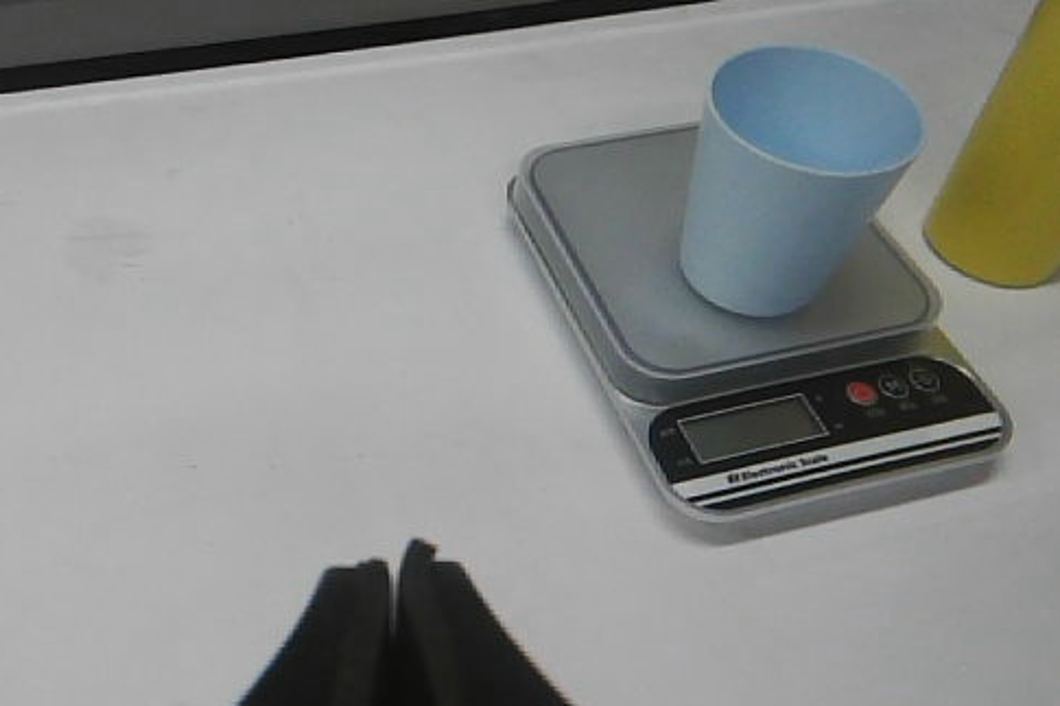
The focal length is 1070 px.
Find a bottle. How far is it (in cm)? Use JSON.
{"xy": [1008, 217], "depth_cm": 47.8}
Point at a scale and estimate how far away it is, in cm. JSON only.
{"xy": [842, 396], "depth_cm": 42.8}
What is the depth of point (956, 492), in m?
0.424
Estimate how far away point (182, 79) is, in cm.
58.8
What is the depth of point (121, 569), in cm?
39.1
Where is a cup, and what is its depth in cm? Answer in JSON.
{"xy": [809, 134], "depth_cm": 42.1}
